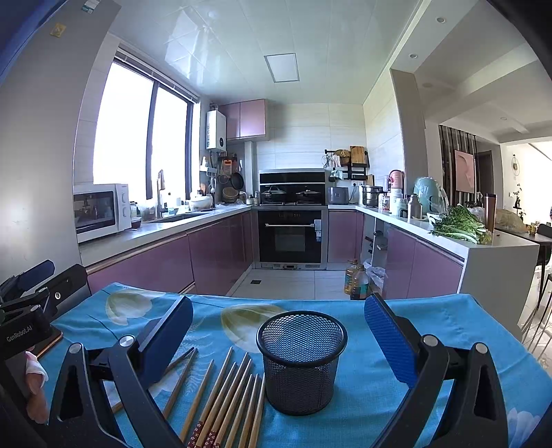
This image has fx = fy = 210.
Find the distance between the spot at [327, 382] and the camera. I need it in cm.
The spot at [327, 382] sits about 17 centimeters away.

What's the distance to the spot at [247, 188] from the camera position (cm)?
I'd estimate 295 centimeters.

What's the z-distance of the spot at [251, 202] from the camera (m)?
Looks like 2.70 meters.

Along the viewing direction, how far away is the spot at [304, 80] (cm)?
193 centimeters.

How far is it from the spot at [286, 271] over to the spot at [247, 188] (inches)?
Approximately 51 inches.

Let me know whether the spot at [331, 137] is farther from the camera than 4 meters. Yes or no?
no

